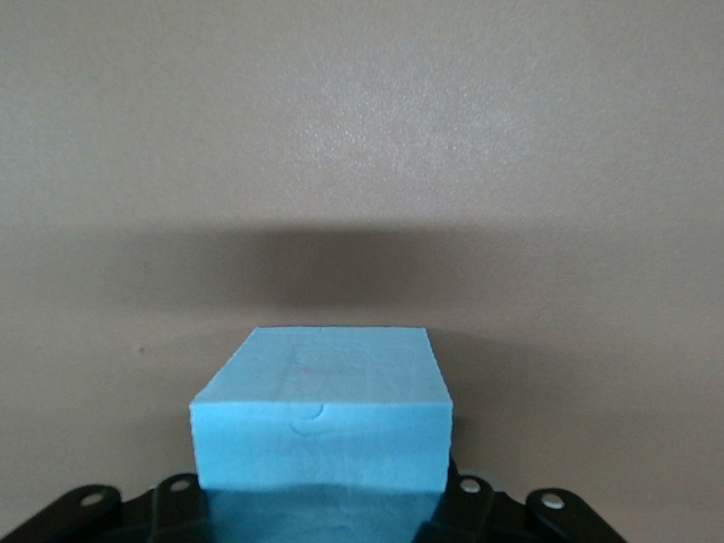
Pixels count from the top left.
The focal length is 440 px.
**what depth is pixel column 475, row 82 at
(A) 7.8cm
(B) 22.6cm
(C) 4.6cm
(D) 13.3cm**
(D)

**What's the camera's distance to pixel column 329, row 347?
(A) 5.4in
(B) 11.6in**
(A)

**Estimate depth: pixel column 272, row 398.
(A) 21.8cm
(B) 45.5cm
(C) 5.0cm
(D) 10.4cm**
(D)

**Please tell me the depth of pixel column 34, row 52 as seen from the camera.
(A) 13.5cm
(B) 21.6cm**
(A)

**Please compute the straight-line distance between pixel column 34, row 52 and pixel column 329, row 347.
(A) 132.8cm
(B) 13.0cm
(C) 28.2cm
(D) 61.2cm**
(B)

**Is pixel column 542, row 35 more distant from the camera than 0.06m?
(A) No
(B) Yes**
(B)

